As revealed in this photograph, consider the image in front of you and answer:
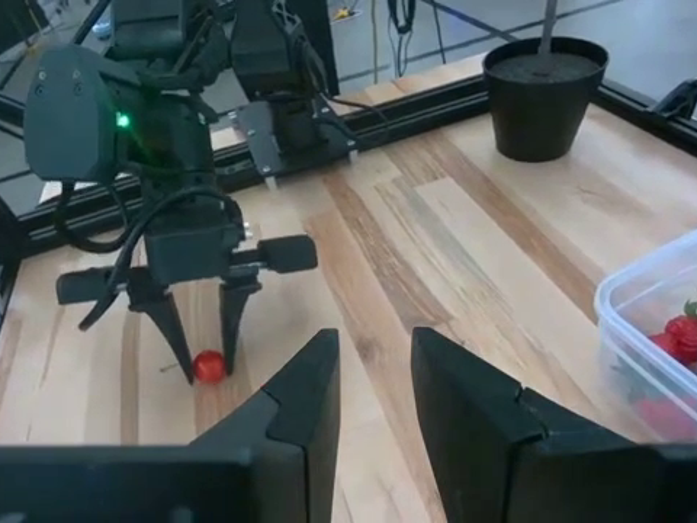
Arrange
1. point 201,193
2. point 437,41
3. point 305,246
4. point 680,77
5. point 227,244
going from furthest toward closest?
point 437,41 → point 680,77 → point 305,246 → point 201,193 → point 227,244

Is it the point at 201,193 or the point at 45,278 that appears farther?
the point at 45,278

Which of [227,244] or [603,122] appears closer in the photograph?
[227,244]

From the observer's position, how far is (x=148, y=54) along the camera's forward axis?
311 millimetres

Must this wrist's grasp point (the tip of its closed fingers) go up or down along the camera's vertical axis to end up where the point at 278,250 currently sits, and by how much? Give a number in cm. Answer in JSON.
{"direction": "up", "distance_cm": 2.7}

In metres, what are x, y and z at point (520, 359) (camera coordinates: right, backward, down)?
(0.127, -0.352, 0.073)

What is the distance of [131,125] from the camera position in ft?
0.906

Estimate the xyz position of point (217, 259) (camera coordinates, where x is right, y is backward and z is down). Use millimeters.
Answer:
(-85, -302, -1)

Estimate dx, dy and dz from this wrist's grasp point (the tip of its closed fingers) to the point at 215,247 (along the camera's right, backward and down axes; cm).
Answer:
(-9.2, -19.0, -2.8)

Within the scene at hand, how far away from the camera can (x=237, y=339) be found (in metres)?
0.367

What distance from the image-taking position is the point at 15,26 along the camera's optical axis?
4324mm

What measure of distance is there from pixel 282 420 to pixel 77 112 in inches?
10.16

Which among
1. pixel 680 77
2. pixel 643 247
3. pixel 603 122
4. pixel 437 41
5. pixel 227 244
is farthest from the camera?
pixel 437 41

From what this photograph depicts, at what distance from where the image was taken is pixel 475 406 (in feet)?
0.228

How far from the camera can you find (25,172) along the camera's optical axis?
2676 mm

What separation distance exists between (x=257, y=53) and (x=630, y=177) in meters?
0.400

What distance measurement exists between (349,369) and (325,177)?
0.279m

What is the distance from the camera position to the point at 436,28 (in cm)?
336.0

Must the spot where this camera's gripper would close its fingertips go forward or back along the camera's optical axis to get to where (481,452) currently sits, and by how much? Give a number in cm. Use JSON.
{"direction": "back", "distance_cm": 4.1}

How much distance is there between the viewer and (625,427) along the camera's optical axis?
304mm

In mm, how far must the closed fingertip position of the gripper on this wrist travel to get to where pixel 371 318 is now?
293

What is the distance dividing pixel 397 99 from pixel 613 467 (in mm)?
660

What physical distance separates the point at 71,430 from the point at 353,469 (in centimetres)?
22.6

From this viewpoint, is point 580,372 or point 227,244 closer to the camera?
point 227,244

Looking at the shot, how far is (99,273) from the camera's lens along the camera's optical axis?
323mm

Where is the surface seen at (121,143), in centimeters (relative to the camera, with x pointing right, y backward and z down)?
(-13.4, -27.3, -7.0)

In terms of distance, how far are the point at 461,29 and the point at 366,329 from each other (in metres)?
3.477
